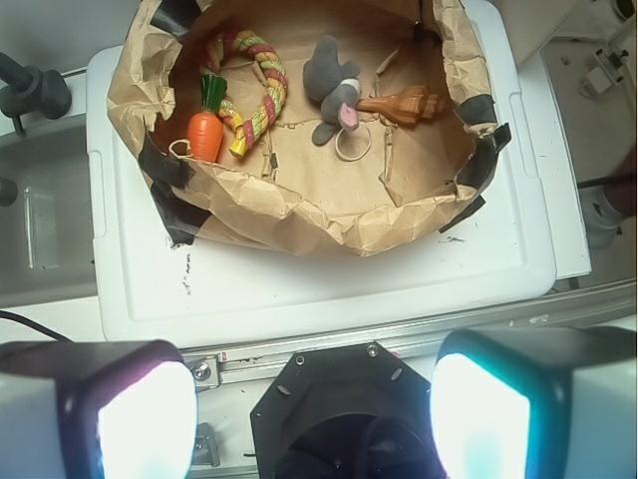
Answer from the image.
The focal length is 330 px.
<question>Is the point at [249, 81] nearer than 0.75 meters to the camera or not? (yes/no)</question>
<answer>Yes.</answer>
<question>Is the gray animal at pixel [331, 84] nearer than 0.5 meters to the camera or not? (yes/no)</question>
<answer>Yes.</answer>
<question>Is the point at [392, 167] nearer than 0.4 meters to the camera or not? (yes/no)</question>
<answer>Yes.</answer>
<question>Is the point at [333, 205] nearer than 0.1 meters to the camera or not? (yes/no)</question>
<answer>No.</answer>
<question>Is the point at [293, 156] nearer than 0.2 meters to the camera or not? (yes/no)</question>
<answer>No.</answer>
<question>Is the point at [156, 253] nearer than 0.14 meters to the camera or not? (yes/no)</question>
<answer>No.</answer>
